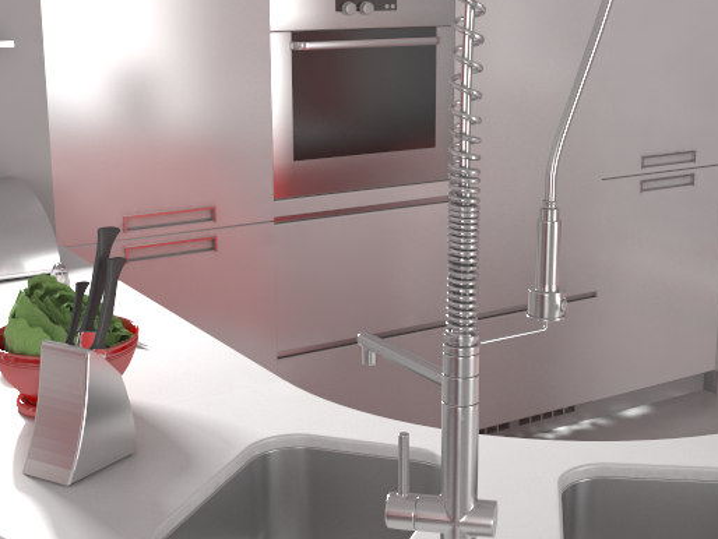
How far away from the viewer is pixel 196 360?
221cm

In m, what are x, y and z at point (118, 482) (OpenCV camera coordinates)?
(-0.33, 0.29, 1.72)

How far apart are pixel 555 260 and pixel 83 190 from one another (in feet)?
6.49

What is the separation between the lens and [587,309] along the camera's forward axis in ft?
13.4

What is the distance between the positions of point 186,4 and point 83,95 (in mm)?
350

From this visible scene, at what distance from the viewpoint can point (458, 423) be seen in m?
1.34

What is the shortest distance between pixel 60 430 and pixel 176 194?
5.16 ft

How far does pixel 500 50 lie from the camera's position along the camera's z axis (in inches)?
145

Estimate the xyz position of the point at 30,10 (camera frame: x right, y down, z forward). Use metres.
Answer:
(-0.77, -0.61, 2.95)

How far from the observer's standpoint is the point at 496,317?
3903 mm

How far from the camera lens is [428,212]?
368 cm

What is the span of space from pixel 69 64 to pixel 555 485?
6.01 ft

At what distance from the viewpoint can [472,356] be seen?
132 cm

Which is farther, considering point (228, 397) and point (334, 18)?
point (334, 18)

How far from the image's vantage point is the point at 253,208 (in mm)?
3371

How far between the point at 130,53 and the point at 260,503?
5.16 ft

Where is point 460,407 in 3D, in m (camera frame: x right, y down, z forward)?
(0.11, 0.15, 1.33)

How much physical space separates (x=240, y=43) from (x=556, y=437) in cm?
175

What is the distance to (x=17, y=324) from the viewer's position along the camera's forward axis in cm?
189

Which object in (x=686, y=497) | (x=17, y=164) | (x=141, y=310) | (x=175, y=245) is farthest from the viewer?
(x=175, y=245)

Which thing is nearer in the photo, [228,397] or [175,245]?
[228,397]

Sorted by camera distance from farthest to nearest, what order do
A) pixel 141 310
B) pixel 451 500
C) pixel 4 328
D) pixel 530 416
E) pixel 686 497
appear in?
pixel 530 416 → pixel 141 310 → pixel 4 328 → pixel 686 497 → pixel 451 500

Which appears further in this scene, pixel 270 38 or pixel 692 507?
pixel 270 38
